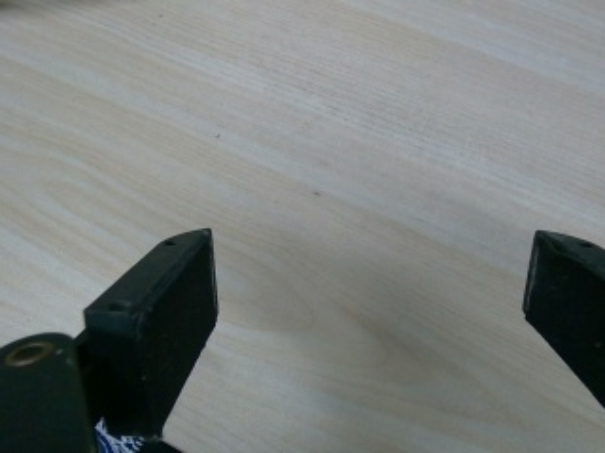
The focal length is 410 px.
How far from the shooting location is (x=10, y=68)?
19.5cm

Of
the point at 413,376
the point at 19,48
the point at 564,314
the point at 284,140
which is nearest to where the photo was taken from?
the point at 564,314

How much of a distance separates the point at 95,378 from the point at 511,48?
181 mm

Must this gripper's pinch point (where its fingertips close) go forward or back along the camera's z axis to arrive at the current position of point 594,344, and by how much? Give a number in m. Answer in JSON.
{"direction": "back", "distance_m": 0.038}

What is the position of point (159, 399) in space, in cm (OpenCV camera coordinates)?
(-2.5, 3.1, 7.5)

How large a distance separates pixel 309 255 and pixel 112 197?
8.5 centimetres

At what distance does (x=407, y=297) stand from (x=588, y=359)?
77 mm

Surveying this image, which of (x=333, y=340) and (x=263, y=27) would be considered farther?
(x=263, y=27)

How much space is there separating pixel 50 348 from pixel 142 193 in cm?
11.2

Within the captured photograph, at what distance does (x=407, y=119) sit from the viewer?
16.3 cm

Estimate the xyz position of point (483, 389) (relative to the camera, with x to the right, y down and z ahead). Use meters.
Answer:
(0.064, 0.058, 0.140)

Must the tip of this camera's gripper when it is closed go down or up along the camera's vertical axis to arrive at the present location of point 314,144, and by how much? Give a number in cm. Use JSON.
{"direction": "up", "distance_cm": 4.0}

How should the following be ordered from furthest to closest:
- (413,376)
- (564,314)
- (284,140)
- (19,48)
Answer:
1. (19,48)
2. (284,140)
3. (413,376)
4. (564,314)

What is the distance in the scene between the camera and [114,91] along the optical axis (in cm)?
18.5

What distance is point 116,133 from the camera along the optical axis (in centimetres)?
18.0

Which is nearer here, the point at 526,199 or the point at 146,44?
the point at 526,199

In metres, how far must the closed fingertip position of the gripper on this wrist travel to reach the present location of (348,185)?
0.055

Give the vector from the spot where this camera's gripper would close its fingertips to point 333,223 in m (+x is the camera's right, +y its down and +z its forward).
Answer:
(-0.005, -0.008, 0.048)

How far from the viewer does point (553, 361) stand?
5.46 inches

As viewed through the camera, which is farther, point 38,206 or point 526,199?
point 38,206

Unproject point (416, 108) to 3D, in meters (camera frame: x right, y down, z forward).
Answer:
(0.047, -0.048, 0.163)

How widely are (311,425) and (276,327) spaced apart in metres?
0.037

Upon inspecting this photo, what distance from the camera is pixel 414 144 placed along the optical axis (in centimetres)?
16.1

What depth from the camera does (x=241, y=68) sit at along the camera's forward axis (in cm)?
17.8

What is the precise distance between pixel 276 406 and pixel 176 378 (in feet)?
0.257

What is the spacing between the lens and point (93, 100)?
0.185 metres

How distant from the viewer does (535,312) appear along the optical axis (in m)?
0.092
